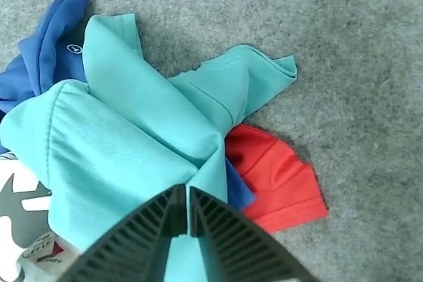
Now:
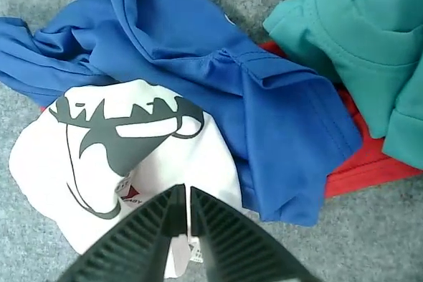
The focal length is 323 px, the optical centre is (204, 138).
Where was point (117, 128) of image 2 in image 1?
[23, 201]
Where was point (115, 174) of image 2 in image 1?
[17, 246]
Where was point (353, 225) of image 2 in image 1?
hidden
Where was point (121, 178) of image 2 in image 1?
[23, 249]
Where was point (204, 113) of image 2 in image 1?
hidden
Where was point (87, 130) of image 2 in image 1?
out of view
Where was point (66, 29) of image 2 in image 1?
out of view
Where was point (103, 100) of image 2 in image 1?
[13, 174]
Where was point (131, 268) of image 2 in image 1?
on the gripper
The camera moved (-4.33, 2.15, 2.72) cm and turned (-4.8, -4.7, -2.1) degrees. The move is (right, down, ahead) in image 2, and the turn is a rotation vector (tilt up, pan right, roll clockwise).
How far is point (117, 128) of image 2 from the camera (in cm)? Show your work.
Same point in image 1: (23, 201)
Lens distortion: small
Corrected for the turn = (23, 201) rotated by (4.8, 4.7, 2.1) degrees = (57, 165)
Shift in x = 57 - 117 = -60 px
Pixels from centre = 57 - 204 = -147 px
Depth = (focal length × move right - pixels from centre × move ahead) / shift = (323 × (-4.33) - (-147) × 2.72) / (-60) = (-1398.59 - (-399.84)) / (-60) = -998.75 / (-60) = 16.6 cm
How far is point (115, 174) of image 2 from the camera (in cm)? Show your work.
Same point in image 1: (17, 246)
Lens distortion: small
Corrected for the turn = (17, 246) rotated by (4.8, 4.7, 2.1) degrees = (51, 207)
Shift in x = 51 - 115 = -64 px
Pixels from centre = 51 - 204 = -153 px
Depth = (focal length × move right - pixels from centre × move ahead) / shift = (323 × (-4.33) - (-153) × 2.72) / (-64) = (-1398.59 - (-416.16)) / (-64) = -982.43 / (-64) = 15.4 cm
